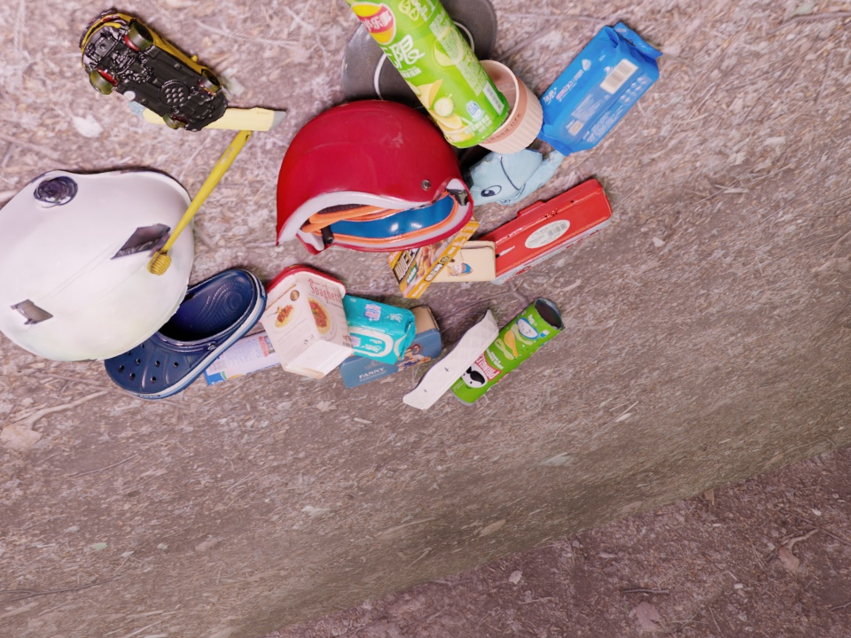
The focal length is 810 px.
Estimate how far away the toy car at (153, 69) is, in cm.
77.3
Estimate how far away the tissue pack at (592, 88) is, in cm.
95.9
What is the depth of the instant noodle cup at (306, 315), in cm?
112.4
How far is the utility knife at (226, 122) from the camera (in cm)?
84.6
